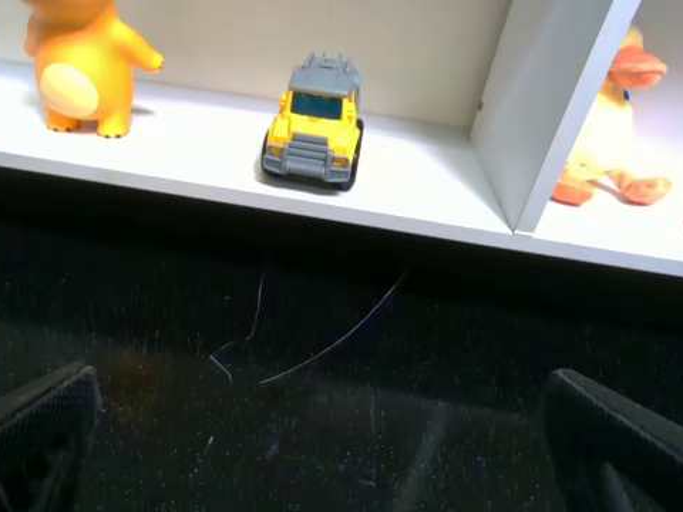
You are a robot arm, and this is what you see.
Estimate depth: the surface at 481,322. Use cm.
36.8
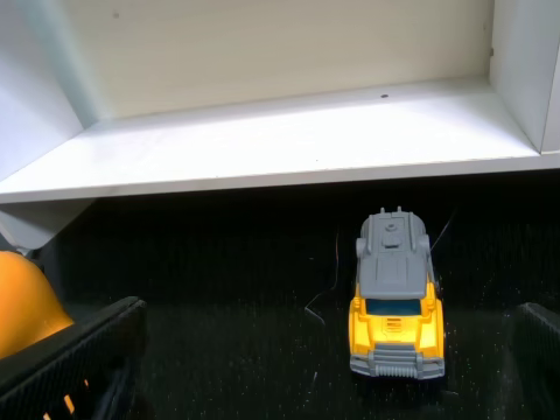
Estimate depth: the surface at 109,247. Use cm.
45.0
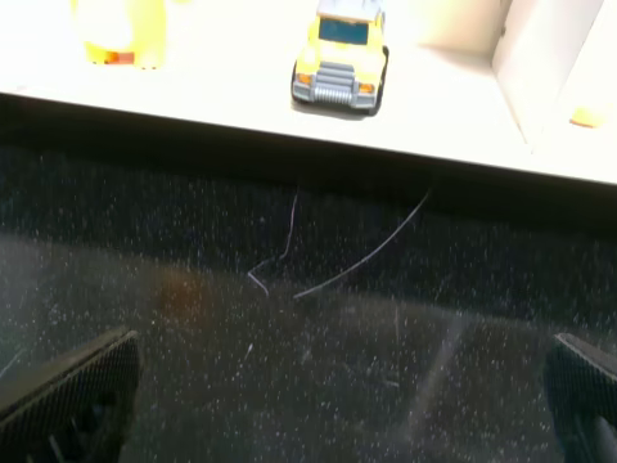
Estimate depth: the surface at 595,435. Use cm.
7.6
